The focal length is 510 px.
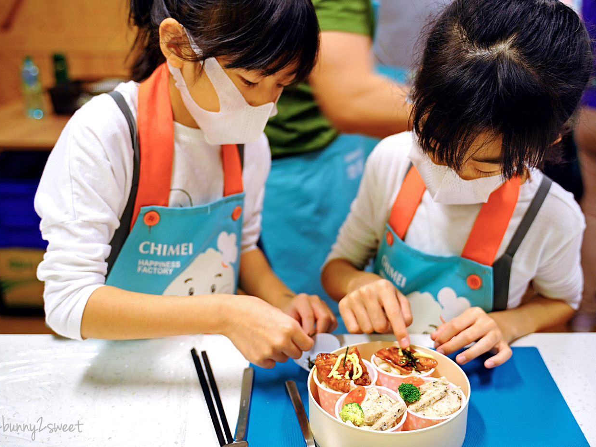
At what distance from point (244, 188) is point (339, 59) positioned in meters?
0.39

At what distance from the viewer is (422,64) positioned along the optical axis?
90 cm

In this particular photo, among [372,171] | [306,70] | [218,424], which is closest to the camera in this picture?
[218,424]

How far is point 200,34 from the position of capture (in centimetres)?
86

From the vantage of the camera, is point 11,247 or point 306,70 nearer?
point 306,70

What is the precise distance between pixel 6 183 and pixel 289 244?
4.44 ft

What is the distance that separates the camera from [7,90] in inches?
117

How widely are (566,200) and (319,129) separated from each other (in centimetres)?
69

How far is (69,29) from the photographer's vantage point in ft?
9.11

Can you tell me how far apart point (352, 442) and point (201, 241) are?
55 cm

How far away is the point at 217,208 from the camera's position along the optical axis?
3.51 ft

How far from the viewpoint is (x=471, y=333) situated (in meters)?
0.90

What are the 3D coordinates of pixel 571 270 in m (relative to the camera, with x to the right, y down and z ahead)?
(0.58, 0.10, 1.06)

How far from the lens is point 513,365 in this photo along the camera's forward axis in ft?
3.01

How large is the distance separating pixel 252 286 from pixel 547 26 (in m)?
0.82

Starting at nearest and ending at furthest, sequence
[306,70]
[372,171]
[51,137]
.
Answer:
[306,70] < [372,171] < [51,137]

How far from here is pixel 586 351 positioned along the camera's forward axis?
3.12 feet

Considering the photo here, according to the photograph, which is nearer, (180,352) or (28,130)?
(180,352)

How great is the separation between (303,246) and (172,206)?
567mm

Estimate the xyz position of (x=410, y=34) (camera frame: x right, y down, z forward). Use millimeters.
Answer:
(317, -529, 1415)

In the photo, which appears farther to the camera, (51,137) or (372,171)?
(51,137)

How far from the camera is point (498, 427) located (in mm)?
778

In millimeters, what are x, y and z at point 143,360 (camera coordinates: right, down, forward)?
(-279, 248, 922)
